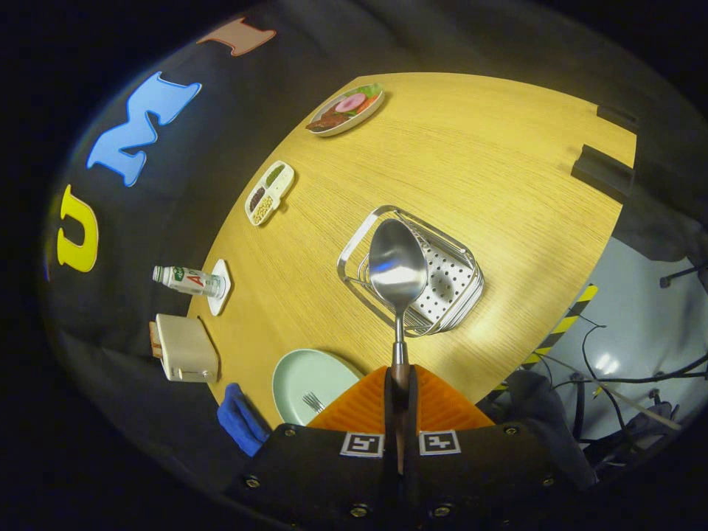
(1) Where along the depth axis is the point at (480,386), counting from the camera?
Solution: 18.2cm
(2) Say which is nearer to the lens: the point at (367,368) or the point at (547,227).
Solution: the point at (547,227)
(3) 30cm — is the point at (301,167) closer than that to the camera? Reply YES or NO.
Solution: NO
